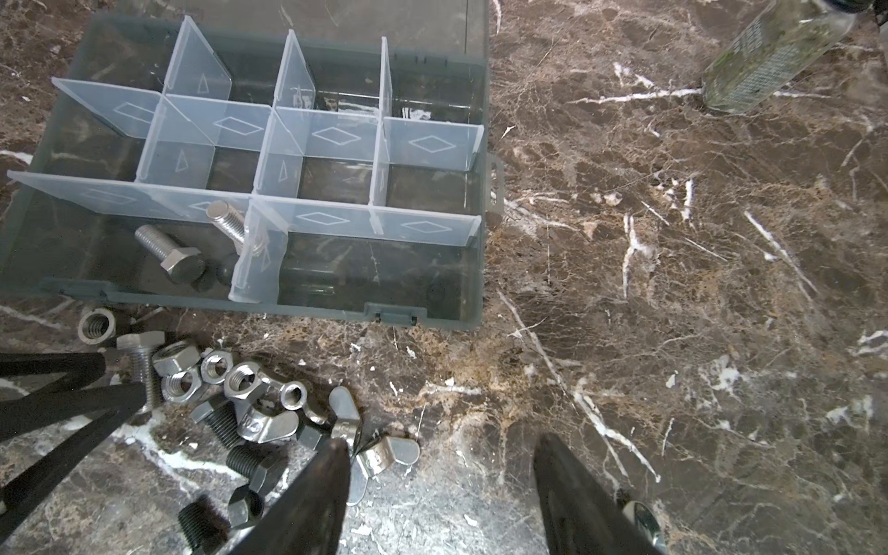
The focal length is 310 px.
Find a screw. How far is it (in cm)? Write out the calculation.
Location: (183, 262)
Endpoints: (150, 225), (197, 279)
Span in the image = √((197 - 150)² + (279 - 225)²) = 72 px
Real span ≈ 5.0 cm
Distance from the camera = focal length · real span / span in the image = 310 · 5.0 / 72 = 21.5 cm
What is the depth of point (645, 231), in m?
0.272
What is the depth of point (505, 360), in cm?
24.0
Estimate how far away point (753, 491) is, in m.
0.230
